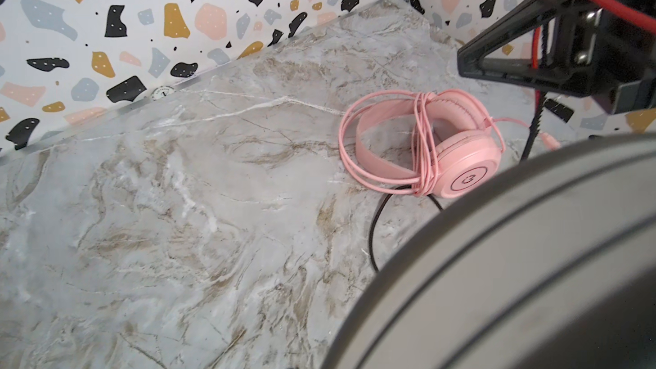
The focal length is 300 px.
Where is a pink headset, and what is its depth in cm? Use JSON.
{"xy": [453, 165], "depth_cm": 39.8}
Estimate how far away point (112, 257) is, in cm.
37.5
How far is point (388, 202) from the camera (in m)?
0.46
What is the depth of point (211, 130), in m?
0.48
